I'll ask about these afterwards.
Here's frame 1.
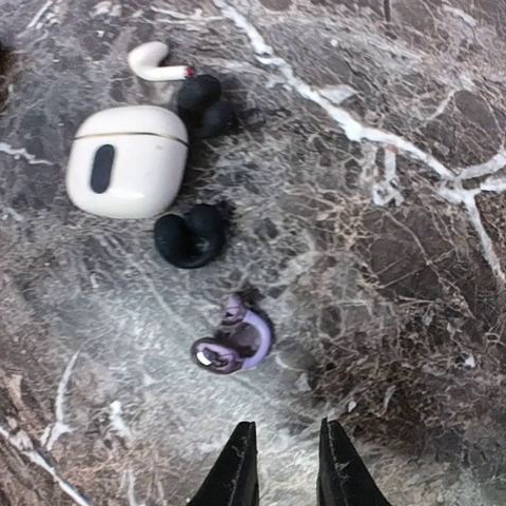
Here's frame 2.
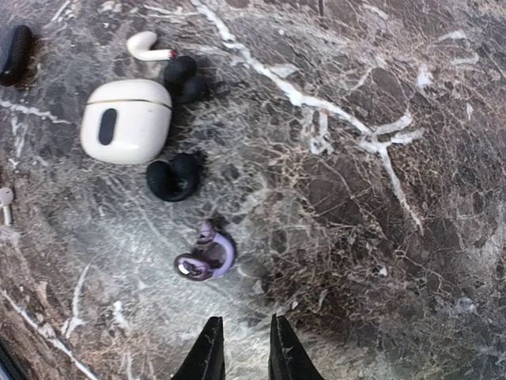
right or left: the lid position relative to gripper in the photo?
left
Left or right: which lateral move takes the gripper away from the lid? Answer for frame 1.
right
